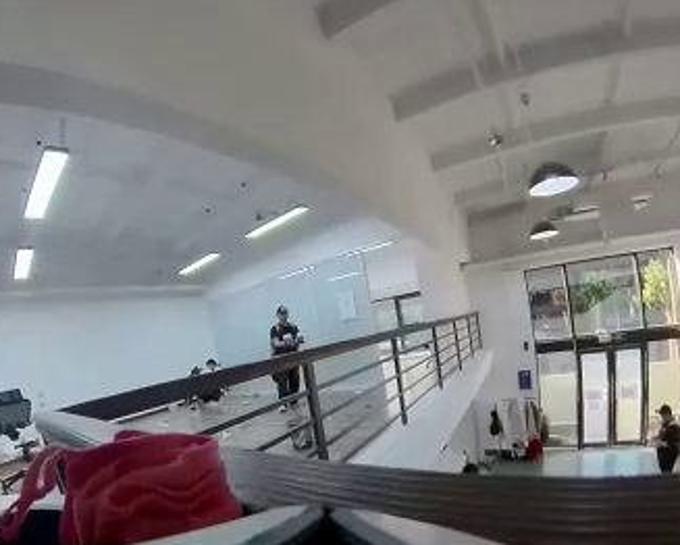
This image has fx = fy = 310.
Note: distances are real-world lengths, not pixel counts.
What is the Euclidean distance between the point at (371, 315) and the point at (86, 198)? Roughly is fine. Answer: 4.5 metres
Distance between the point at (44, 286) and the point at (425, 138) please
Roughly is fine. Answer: 6.5 metres
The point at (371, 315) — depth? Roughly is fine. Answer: 4.9 metres
